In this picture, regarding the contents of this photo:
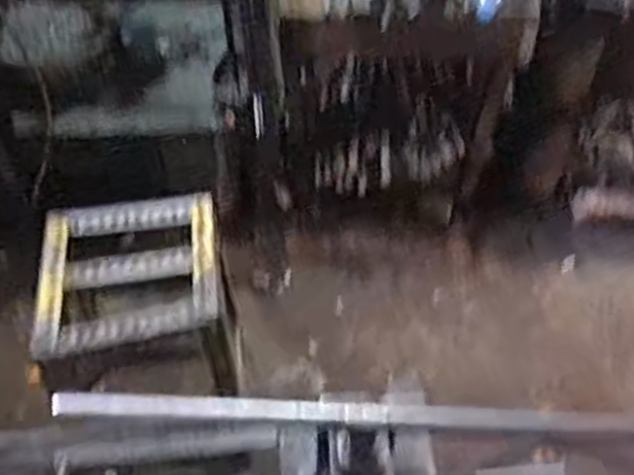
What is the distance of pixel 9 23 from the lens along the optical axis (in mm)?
1553

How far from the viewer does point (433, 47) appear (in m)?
1.504

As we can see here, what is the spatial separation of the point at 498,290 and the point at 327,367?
44.6 centimetres

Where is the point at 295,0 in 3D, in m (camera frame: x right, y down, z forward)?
(-0.038, -0.459, 1.398)

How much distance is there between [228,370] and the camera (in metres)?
1.039

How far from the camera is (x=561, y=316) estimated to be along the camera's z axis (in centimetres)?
161.0

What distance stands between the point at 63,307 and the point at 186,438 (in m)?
0.339

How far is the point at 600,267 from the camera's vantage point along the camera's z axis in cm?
176.5

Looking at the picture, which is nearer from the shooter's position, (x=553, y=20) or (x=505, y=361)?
(x=553, y=20)

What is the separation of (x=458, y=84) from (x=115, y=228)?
0.799 m

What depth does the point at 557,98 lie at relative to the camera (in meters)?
1.610

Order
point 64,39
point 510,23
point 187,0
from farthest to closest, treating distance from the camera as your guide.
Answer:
1. point 187,0
2. point 64,39
3. point 510,23

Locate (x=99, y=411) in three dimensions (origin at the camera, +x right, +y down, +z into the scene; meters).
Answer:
(-0.163, 0.132, 0.557)

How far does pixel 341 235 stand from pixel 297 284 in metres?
0.156

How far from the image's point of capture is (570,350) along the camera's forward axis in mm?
1590

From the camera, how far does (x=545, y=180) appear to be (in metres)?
1.719

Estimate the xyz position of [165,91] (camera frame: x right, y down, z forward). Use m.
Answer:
(-0.347, -0.339, 1.710)

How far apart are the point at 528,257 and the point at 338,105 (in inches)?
24.22

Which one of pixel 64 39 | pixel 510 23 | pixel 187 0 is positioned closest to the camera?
pixel 510 23

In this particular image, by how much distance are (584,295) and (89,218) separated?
1.155m

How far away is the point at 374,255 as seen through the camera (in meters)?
1.681

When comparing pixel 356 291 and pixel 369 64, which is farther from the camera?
pixel 356 291

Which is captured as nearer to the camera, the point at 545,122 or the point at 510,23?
the point at 510,23
